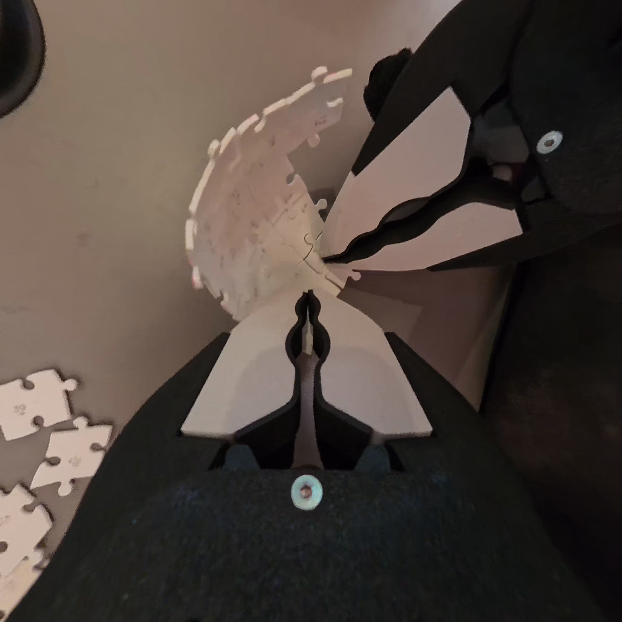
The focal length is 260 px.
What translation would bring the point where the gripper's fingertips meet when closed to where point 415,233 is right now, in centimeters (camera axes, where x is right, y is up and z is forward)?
(4.9, 2.6, -2.3)

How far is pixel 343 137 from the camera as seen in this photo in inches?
6.42

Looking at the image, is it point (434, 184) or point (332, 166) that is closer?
point (434, 184)

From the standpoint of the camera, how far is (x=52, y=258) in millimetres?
130

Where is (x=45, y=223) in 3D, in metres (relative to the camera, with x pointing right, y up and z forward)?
(-0.130, 0.043, 0.128)

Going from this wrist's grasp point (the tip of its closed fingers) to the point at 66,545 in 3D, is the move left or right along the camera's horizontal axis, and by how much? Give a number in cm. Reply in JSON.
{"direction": "left", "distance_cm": 4.2}

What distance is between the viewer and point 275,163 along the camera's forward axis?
0.120 m

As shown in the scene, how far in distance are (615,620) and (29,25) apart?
40.9cm

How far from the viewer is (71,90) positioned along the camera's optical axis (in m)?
0.128

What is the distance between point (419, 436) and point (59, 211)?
183 mm

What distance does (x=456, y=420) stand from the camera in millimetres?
66

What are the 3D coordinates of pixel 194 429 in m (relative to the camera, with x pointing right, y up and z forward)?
(-0.029, -0.029, 0.064)

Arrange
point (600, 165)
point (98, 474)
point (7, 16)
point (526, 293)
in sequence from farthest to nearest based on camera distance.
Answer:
point (526, 293) → point (7, 16) → point (600, 165) → point (98, 474)

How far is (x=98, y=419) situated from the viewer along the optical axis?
138 mm

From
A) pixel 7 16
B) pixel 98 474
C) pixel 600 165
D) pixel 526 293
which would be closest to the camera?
pixel 98 474

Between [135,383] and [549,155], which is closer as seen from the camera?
[549,155]

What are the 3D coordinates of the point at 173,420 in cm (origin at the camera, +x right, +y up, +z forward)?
(-3.5, -2.8, 6.6)

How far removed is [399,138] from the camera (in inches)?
3.69

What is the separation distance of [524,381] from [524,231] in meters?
0.118

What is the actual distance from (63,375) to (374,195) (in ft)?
0.576

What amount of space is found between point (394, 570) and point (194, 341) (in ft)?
0.444

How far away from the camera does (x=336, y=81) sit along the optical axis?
0.095 meters

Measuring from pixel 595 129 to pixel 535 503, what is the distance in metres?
0.213

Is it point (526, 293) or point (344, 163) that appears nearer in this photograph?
point (344, 163)

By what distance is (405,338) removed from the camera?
0.181 meters

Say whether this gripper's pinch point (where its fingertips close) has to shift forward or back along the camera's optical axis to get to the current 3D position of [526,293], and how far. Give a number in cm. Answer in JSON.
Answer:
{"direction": "forward", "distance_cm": 4.4}

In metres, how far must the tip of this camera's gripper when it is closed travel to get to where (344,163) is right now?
0.088
